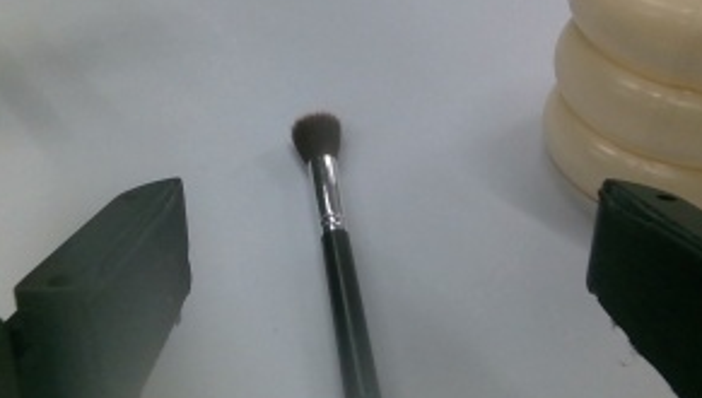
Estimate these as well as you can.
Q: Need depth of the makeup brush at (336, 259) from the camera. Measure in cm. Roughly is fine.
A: 21 centimeters or so.
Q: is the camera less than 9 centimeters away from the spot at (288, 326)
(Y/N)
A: N.
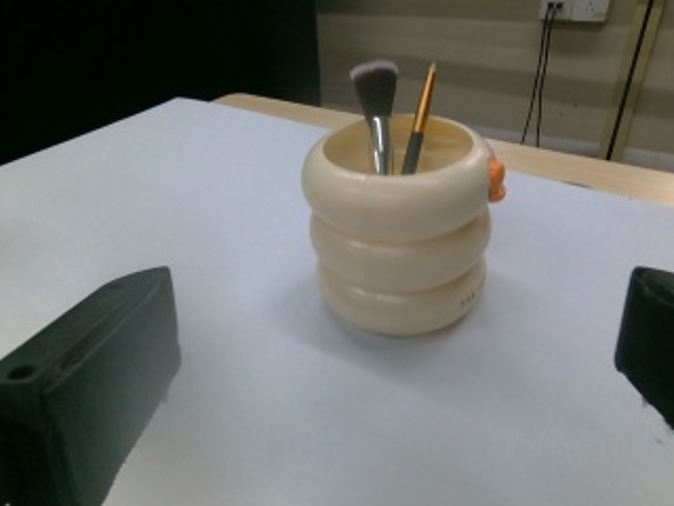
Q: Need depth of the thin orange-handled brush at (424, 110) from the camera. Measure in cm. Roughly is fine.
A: 26 centimeters or so.
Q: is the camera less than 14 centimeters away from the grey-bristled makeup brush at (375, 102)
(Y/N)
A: N.
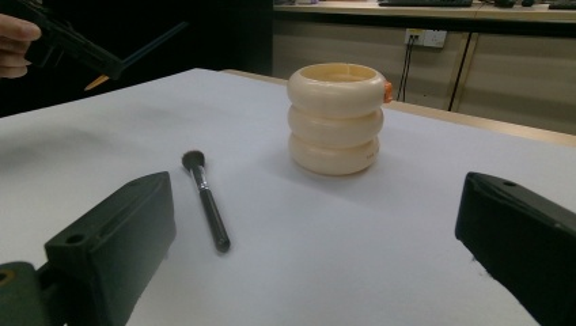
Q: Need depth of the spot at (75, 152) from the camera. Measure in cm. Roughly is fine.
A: 37 centimeters or so.
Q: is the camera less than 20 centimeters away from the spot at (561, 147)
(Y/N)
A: N.
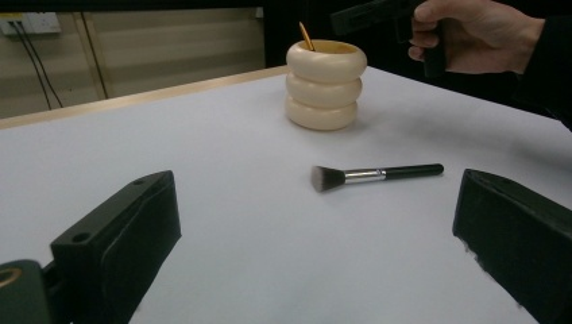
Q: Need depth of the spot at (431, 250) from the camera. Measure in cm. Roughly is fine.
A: 23 centimeters or so.
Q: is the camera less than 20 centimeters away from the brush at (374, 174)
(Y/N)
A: N.
